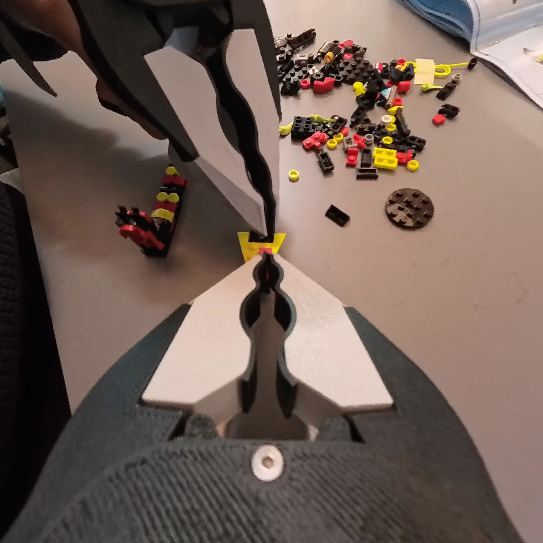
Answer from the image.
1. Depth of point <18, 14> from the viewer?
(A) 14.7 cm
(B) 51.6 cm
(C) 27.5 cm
(A)
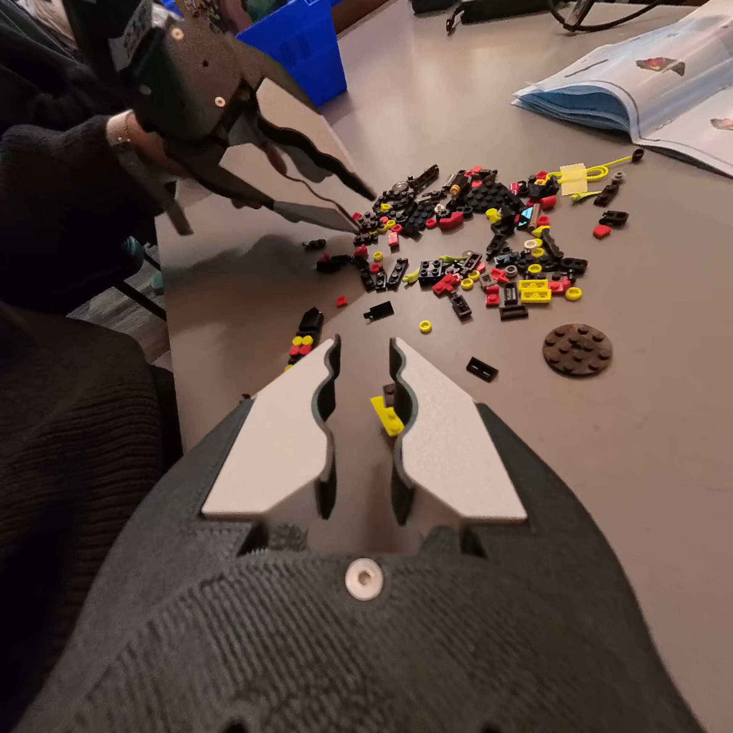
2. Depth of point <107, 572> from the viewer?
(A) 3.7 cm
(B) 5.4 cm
(B)
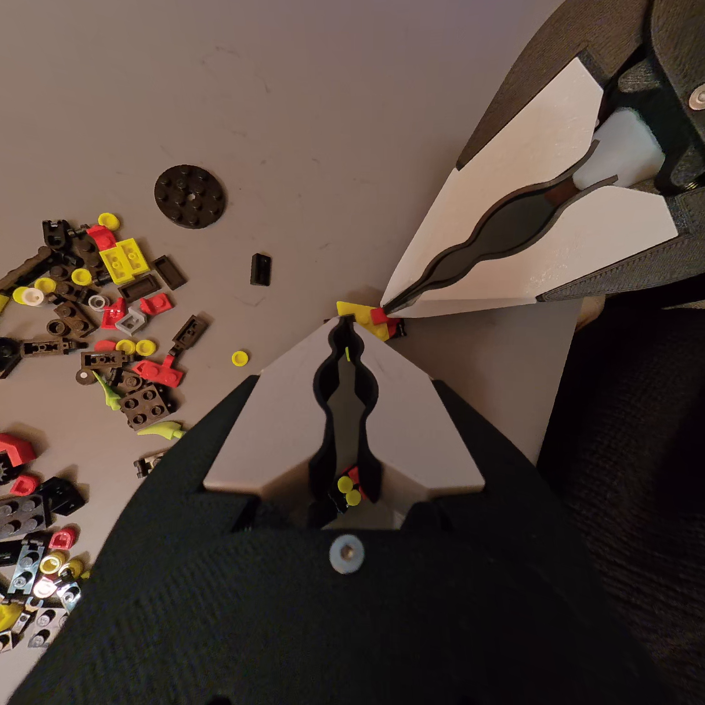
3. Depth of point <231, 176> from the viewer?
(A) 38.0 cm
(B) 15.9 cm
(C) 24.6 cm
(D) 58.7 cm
(B)
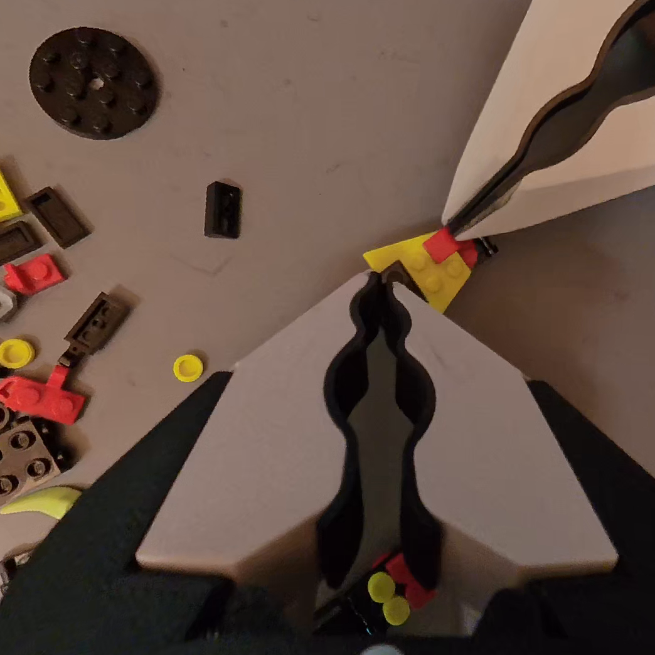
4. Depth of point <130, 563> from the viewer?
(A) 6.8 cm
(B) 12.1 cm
(A)
